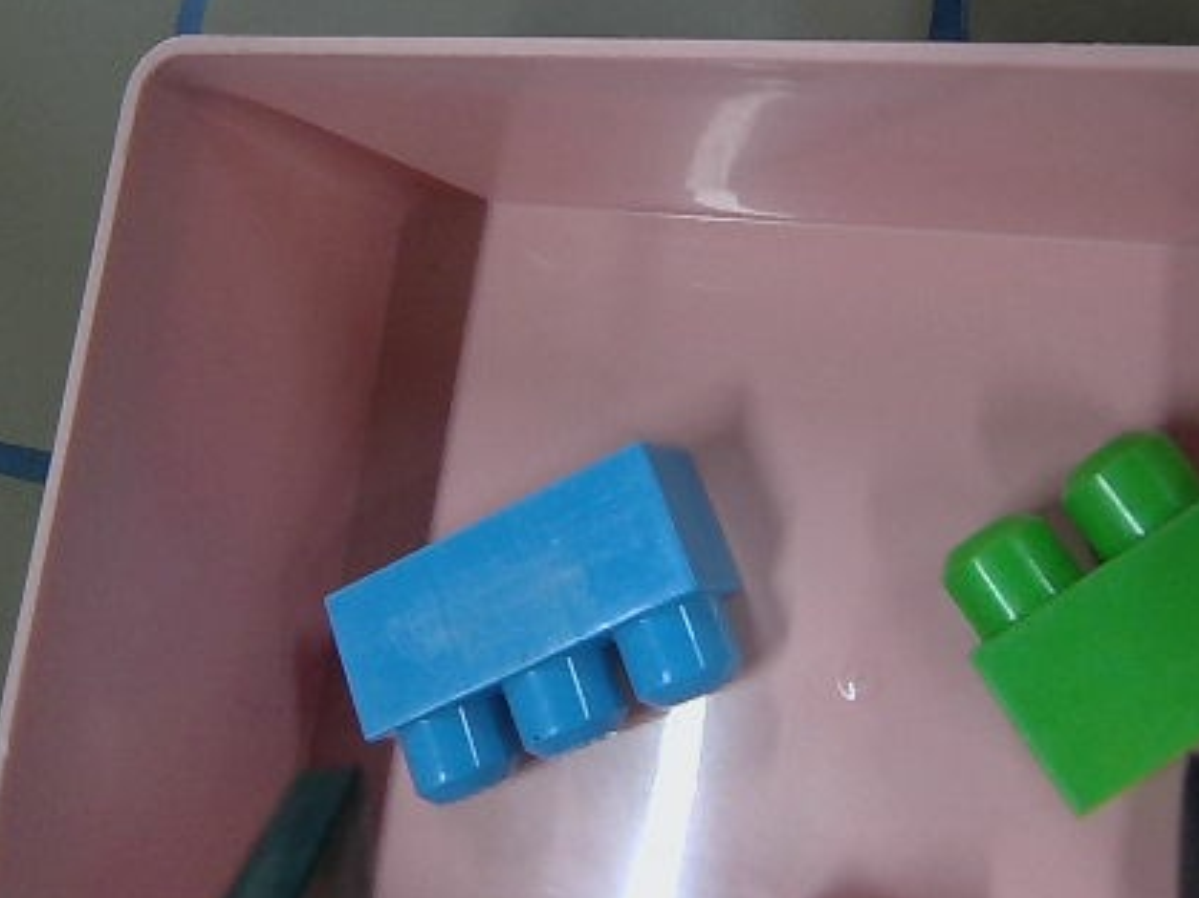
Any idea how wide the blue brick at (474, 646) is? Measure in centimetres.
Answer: 5.6 centimeters
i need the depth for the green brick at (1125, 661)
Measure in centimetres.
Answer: 26.6 centimeters
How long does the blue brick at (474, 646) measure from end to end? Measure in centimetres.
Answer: 9.8 centimeters
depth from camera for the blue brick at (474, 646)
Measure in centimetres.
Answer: 31.9 centimeters
